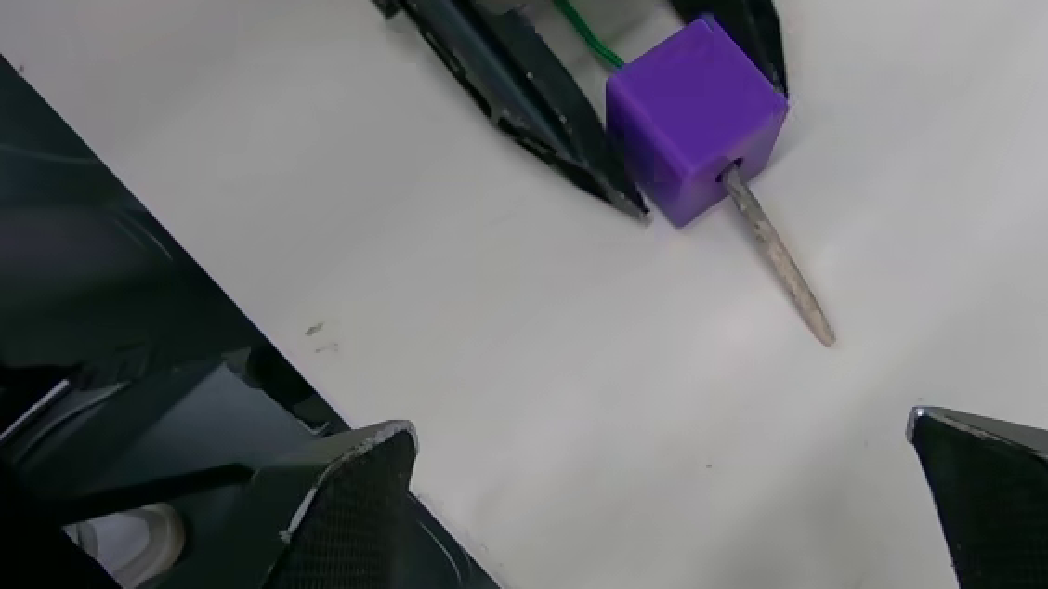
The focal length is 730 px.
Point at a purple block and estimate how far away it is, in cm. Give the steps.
Pixel: (692, 106)
Edges: (628, 164), (758, 71)
Span in pixels = sqrt((758 - 628)**2 + (164 - 71)**2) = 160 px
True span ~ 3.5 cm
Distance from the camera = focal length * true span / span in pixels = 730 * 3.5 / 160 = 16.0 cm
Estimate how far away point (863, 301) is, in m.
0.170
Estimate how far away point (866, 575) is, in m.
0.152
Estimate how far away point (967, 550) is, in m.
0.090
